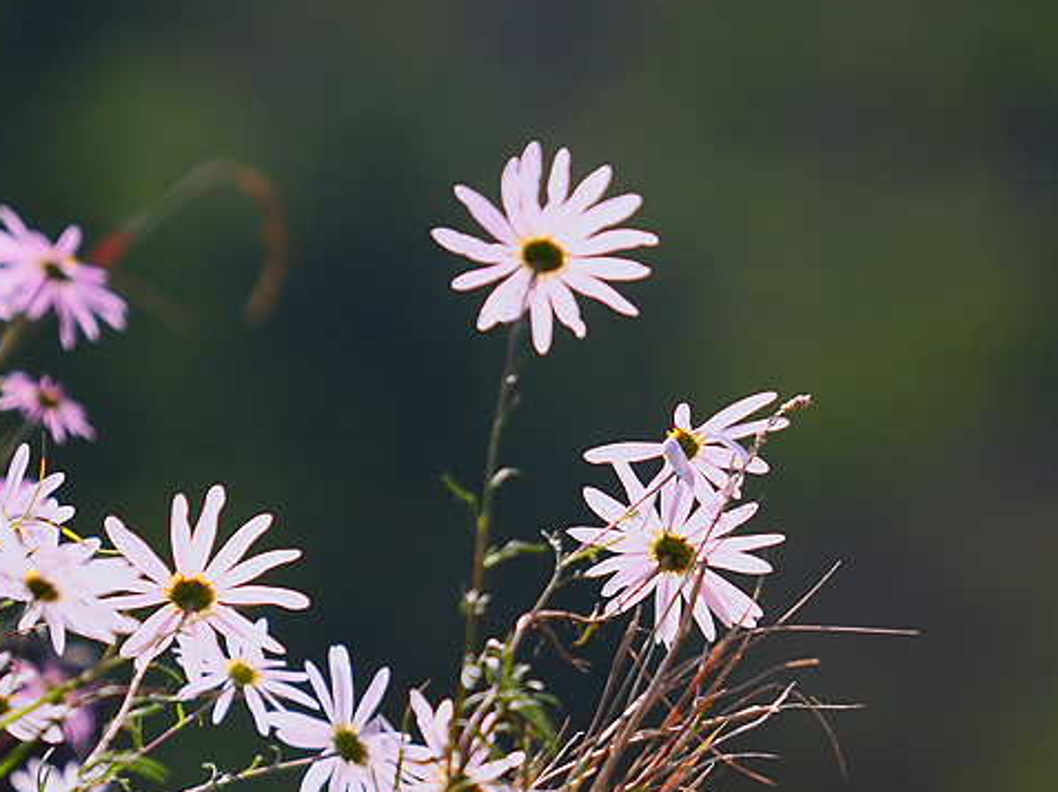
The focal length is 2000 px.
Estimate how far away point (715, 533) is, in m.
0.492
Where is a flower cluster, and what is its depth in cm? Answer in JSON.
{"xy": [123, 604], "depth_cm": 48.2}
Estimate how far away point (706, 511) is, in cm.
49.0
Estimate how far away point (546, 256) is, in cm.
47.9
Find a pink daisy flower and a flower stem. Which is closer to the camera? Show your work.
Pink daisy flower: at (546, 247), depth ≈ 47.9 cm
Flower stem: at (489, 491), depth ≈ 42.5 cm
Comparison: 42.5 < 47.9
Answer: flower stem
